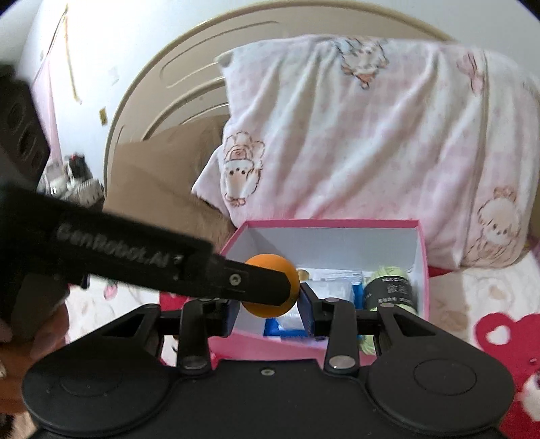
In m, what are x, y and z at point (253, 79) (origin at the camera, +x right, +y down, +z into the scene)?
(-0.022, -0.294, 0.417)

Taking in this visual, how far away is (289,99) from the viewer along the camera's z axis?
0.402 metres

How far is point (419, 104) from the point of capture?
32.4cm

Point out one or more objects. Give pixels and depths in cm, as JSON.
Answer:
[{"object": "beige headboard", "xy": [162, 84], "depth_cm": 66.1}, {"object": "pink box", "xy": [423, 270], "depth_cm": 26.6}]

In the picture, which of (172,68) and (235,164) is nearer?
(235,164)

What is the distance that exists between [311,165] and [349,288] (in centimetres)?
22.8

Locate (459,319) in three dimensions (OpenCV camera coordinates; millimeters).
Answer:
(290, 130, 275)

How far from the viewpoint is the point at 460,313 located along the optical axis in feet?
0.924

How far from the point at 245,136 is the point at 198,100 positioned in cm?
31.7

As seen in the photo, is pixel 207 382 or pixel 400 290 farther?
pixel 400 290

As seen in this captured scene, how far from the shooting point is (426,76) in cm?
30.1

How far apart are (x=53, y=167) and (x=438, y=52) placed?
2.072 m

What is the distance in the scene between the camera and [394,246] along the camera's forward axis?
14.61 inches

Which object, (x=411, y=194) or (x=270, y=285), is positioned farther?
(x=411, y=194)

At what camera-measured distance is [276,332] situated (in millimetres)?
323

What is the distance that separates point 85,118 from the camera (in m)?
1.109

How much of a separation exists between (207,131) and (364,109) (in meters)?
0.369

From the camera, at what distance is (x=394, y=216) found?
1.331 feet
